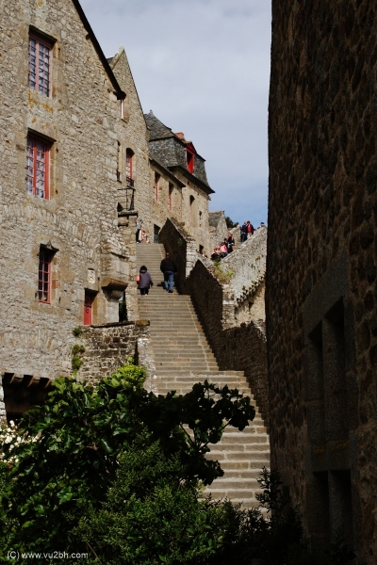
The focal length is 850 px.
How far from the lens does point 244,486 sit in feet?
46.0

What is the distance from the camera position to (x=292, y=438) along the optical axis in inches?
258

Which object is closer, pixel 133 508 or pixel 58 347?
pixel 133 508

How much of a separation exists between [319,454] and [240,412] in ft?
3.69

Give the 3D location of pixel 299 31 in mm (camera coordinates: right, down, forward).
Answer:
(819, -1858, 6266)

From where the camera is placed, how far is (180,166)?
42281 millimetres

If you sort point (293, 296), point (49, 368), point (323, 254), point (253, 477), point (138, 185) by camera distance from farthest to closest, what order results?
point (138, 185), point (49, 368), point (253, 477), point (293, 296), point (323, 254)

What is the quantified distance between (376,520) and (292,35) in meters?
4.00

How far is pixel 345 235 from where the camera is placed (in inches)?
183

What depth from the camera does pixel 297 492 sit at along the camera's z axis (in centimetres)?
616

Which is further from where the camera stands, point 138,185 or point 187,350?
point 138,185

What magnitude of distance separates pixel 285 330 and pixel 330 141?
2.41 metres

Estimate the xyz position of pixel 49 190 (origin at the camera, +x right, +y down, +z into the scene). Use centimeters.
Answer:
(-326, -215, 1984)

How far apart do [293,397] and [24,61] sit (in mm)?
14994

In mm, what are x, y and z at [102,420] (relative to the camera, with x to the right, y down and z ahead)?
(-640, 1024, 6281)

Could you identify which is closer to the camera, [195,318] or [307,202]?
[307,202]

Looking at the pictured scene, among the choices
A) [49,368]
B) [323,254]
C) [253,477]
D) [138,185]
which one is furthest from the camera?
[138,185]

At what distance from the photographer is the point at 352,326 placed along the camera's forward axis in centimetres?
438

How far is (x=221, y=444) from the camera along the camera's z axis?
15.2 metres

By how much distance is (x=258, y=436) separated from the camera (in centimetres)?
1578

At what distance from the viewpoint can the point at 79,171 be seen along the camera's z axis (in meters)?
21.1

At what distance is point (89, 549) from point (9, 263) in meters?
12.9

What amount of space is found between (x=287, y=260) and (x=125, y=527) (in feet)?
8.44
